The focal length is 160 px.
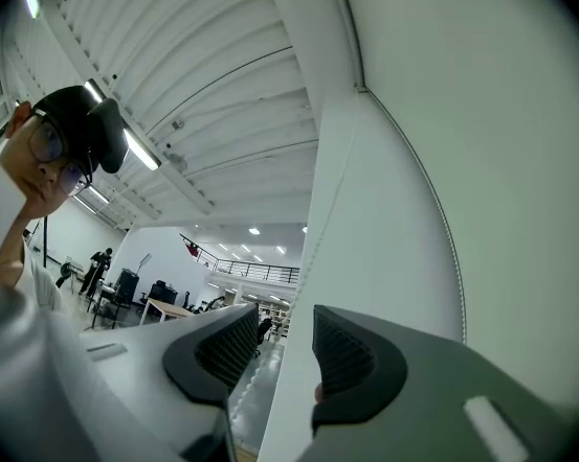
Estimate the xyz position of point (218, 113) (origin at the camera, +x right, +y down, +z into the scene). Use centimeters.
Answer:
(-57.5, -95.7, 103.3)

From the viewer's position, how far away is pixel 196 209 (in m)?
2.24

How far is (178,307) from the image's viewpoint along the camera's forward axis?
2.75m

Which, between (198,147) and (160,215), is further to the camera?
(160,215)

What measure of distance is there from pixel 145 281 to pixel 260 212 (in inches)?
150.25

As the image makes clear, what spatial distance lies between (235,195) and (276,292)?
357.6 centimetres

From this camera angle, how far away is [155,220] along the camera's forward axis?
2.66 metres

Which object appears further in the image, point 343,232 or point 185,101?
point 185,101

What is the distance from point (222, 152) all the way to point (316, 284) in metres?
1.60

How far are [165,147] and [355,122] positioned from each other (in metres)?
1.94

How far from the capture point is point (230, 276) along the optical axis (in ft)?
14.85

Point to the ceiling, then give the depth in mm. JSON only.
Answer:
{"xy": [204, 107], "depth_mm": 983}

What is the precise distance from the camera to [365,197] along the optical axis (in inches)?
9.62

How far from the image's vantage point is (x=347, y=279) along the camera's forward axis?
0.19 metres

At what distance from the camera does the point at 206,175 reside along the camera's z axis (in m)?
1.67

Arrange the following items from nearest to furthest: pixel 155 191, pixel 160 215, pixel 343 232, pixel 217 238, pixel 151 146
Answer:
pixel 343 232 < pixel 151 146 < pixel 155 191 < pixel 160 215 < pixel 217 238

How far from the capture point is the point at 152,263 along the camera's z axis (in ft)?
10.61

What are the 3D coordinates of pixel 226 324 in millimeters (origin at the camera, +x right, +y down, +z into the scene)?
(-31, 46, 68)
